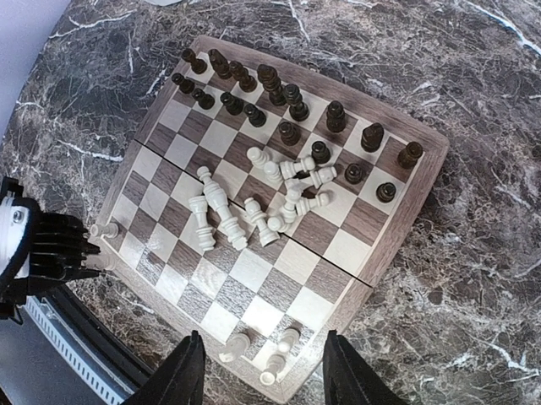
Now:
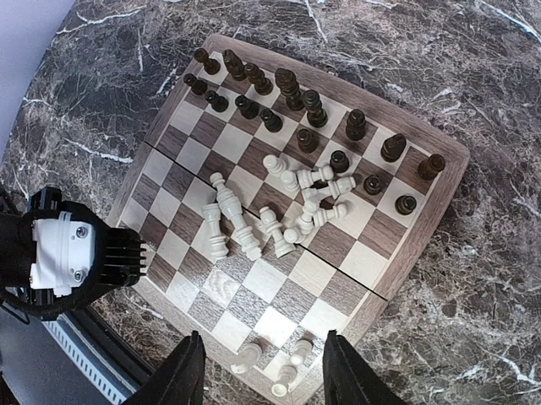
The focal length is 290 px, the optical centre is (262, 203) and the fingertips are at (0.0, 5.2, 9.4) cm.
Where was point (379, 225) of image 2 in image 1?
[361, 213]
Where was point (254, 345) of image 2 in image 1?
[242, 335]
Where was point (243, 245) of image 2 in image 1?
[229, 235]
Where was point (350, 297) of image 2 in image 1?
[335, 284]
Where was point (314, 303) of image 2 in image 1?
[299, 291]
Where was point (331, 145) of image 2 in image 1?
[313, 137]
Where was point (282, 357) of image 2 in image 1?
[270, 347]
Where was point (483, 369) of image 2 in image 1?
[472, 356]
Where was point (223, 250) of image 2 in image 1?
[210, 240]
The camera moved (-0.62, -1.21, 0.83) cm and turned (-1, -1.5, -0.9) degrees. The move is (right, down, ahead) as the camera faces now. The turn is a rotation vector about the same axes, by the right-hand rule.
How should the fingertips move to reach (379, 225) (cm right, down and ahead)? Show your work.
Same point in image 1: (361, 213)
Lens distortion: too large to triangulate
Depth ≈ 21.6 cm
Right of the camera ≈ 9.3 cm
Down from the camera ≈ 1.8 cm
Offset = (right, down, depth) − fingertips = (9.3, 1.8, 21.6) − (0.0, 5.2, 9.4) = (9.3, -3.4, 12.2) cm
Would the fingertips close on that exact spot? no
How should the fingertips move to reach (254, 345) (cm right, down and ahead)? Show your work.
Same point in image 1: (242, 335)
Lens distortion: too large to triangulate
Depth ≈ 23.7 cm
Right of the camera ≈ -0.8 cm
Down from the camera ≈ 12.7 cm
Offset = (right, down, depth) − fingertips = (-0.8, 12.7, 23.7) − (0.0, 5.2, 9.4) = (-0.8, 7.5, 14.3) cm
Would the fingertips close on that exact spot? no
